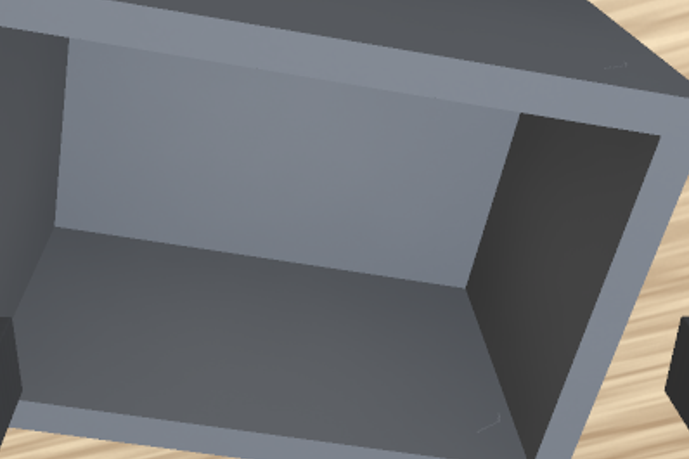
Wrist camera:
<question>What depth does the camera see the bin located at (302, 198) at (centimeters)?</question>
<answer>20.3 cm</answer>
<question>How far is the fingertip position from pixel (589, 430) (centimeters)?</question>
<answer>14.1 cm</answer>
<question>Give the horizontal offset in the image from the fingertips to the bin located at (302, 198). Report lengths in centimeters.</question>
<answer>left: 0.3 cm</answer>
